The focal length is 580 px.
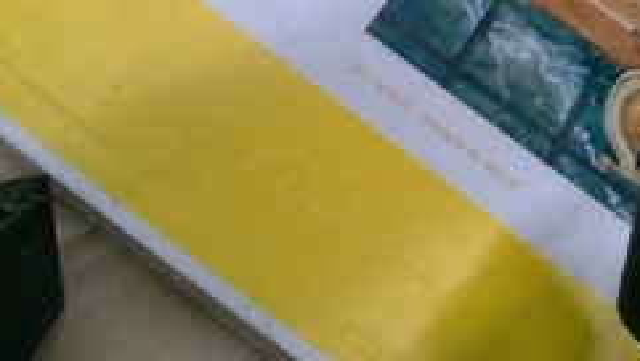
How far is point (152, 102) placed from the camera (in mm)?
89

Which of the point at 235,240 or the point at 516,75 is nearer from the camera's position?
the point at 235,240

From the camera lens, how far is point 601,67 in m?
0.109

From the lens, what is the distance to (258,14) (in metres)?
0.098

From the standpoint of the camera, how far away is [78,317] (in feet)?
0.317

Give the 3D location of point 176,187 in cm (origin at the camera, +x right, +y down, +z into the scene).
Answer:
(-2.2, 0.1, 8.5)

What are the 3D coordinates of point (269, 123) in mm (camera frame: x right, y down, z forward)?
(-8, -9, 92)

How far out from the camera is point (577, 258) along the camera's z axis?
0.097m

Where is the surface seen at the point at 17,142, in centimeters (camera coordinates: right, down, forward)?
(-4.4, -0.6, 8.1)

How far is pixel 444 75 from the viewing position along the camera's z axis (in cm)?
10.2

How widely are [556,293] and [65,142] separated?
8.0 centimetres

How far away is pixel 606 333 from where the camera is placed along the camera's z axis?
0.311 ft

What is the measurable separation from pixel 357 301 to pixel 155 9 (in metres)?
0.058

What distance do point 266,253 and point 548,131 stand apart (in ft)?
0.180

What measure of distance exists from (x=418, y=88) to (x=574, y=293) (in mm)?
42

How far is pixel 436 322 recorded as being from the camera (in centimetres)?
9.0

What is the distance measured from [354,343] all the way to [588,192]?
1.94 inches

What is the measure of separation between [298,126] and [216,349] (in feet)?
0.137

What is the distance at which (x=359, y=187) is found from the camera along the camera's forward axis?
92mm

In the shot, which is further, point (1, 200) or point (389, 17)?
point (389, 17)
